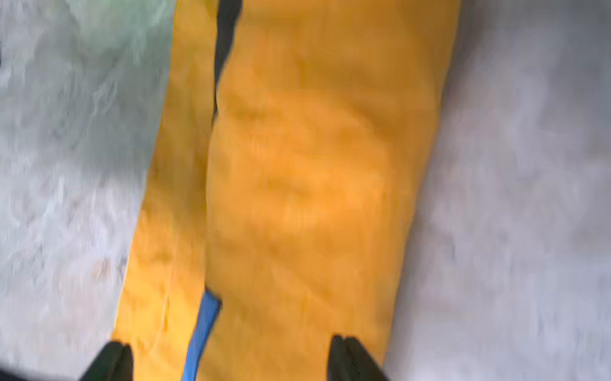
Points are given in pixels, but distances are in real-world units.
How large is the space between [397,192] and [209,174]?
0.255ft

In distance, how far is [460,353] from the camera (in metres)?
0.191

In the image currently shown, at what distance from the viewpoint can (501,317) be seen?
183 mm

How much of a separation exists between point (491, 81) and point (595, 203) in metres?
0.049

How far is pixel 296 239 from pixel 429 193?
0.059m

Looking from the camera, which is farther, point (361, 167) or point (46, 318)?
point (46, 318)

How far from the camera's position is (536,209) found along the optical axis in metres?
0.174

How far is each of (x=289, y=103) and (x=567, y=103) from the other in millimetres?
94

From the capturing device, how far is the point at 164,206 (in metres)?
0.257

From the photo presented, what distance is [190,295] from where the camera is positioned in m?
0.248

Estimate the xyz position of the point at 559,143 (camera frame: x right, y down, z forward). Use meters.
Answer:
(0.085, -0.017, 0.168)

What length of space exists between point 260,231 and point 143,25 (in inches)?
7.29

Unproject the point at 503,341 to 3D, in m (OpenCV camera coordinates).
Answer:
(0.068, 0.049, 0.183)

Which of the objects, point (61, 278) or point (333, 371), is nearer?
point (333, 371)

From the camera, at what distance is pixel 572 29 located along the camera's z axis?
0.162 metres

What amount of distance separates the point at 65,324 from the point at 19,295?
85 millimetres

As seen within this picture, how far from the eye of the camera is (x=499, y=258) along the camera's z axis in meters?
0.181

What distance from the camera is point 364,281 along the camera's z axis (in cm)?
17.0

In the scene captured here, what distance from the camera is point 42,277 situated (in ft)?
1.182

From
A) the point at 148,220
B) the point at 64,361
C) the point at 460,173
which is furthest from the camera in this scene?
the point at 64,361

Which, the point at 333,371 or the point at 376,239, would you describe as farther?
the point at 376,239

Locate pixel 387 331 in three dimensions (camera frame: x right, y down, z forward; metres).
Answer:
(0.028, 0.048, 0.181)

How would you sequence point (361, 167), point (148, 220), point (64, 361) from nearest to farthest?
point (361, 167), point (148, 220), point (64, 361)
